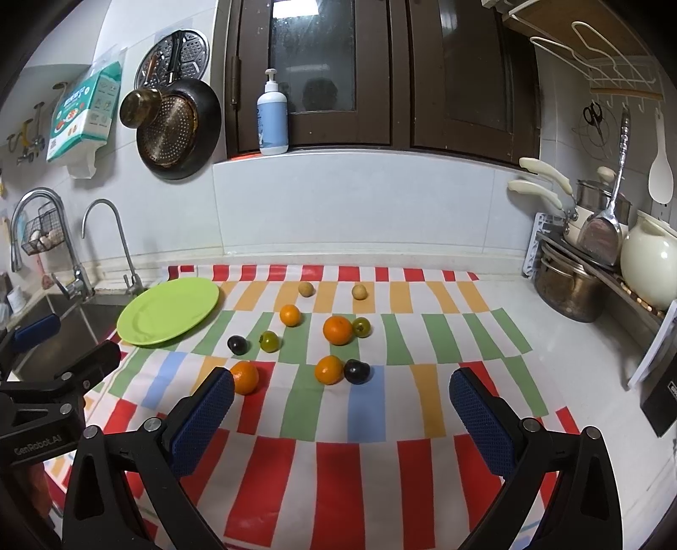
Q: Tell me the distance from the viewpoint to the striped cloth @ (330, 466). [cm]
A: That's 20.2 centimetres.
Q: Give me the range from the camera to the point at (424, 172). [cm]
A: It's 45.4 centimetres away.
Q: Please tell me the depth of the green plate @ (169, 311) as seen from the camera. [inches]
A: Roughly 16.3 inches.
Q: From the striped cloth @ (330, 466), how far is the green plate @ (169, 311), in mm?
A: The distance is about 398 millimetres.
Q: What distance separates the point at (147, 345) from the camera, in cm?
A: Its depth is about 33.3 centimetres.
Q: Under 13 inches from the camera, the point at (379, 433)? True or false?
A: true
